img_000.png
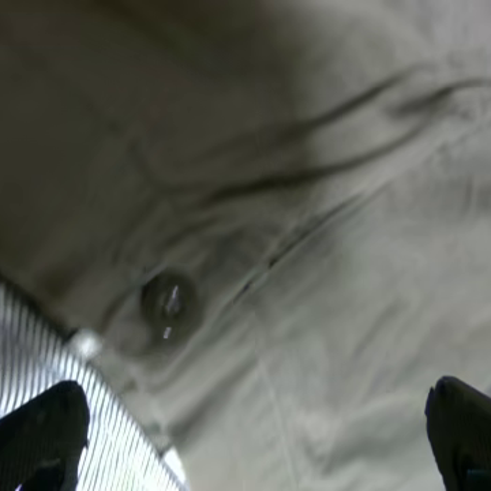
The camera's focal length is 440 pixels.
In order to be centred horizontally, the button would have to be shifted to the right.
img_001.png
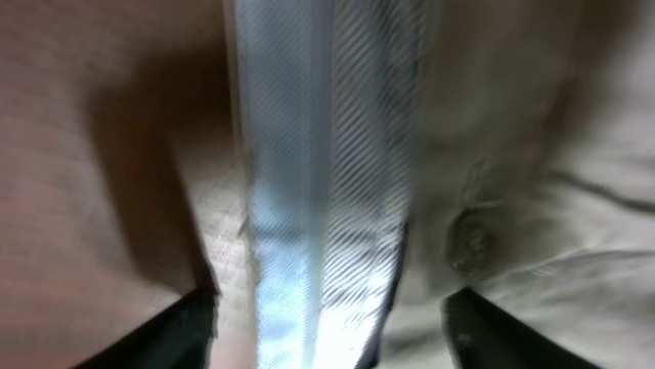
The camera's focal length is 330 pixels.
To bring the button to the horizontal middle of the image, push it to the left.
